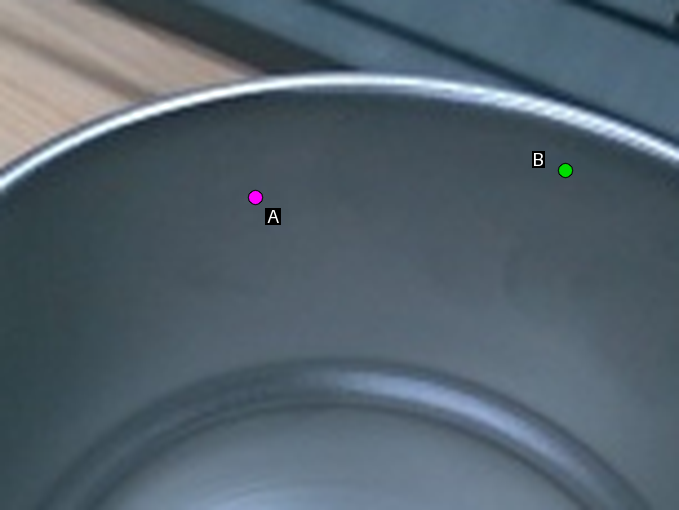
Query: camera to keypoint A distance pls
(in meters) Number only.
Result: 0.088
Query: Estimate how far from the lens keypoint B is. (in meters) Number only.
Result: 0.085
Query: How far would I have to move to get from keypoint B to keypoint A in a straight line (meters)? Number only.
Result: 0.027
